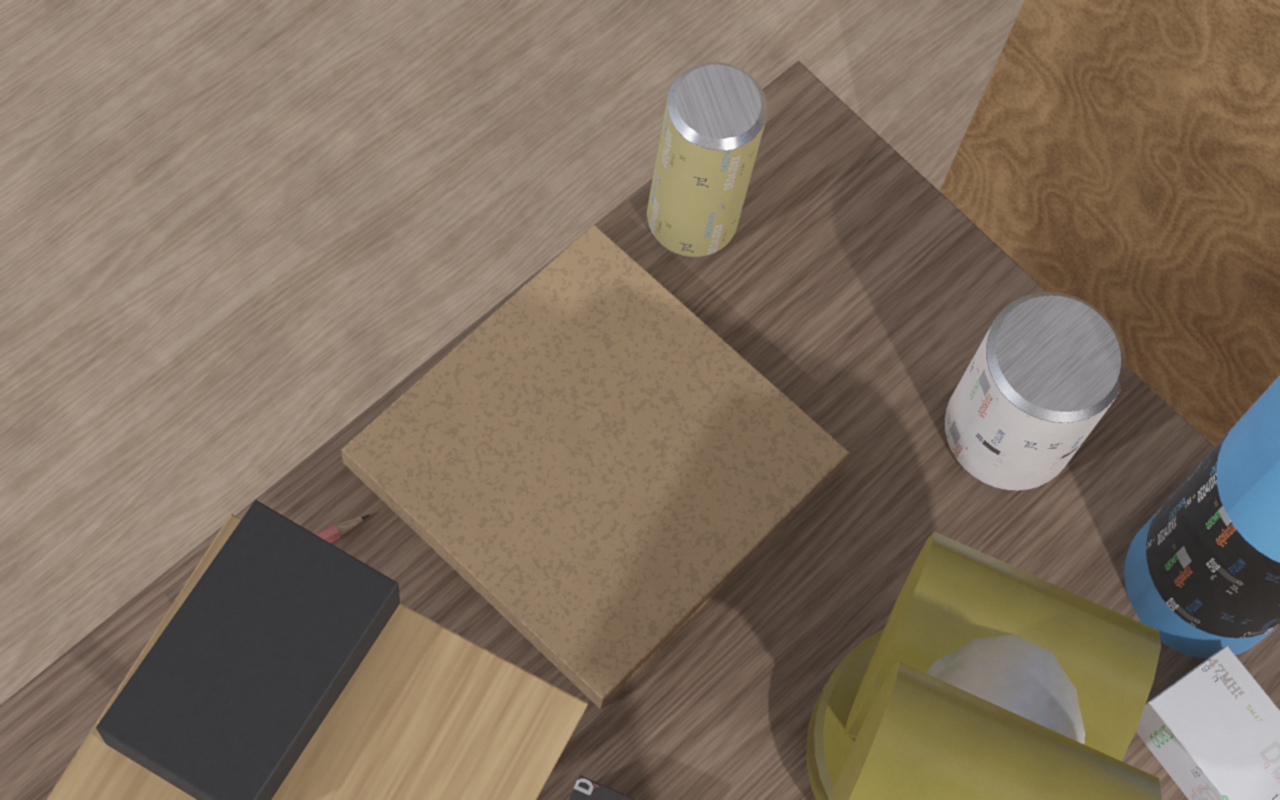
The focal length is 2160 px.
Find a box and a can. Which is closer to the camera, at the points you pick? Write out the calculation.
Box: pixel (251, 661), depth: about 86.1 cm
Can: pixel (1034, 390), depth: about 110.8 cm
Depths: 86.1 < 110.8
Closer: box
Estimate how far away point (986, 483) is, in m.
1.199
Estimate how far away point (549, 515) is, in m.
1.154
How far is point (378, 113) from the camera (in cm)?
212.9
